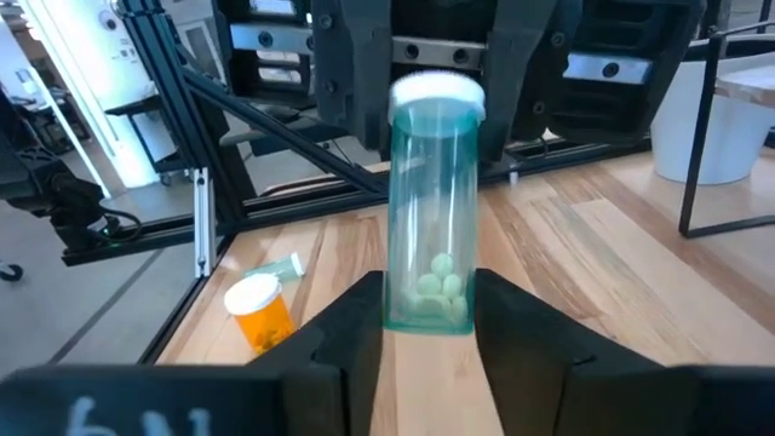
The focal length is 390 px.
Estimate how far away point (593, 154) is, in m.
0.558
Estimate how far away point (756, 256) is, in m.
0.333
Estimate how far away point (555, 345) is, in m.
0.064
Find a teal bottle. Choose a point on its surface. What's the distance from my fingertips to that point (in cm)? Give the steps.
Where the fingertips would meet: pixel (431, 287), depth ≈ 10.9 cm
Teal bottle: pixel (431, 206), depth ≈ 10.2 cm
Ahead = object depth - fingertip depth = 10.2 - 10.9 = -0.7 cm
Right of the fingertips ≈ -0.1 cm
Down from the fingertips ≈ -2.2 cm
Distance = √(ahead² + right² + down²) = √((-0.7)² + (-0.1)² + (-2.2)²) = 2.3 cm
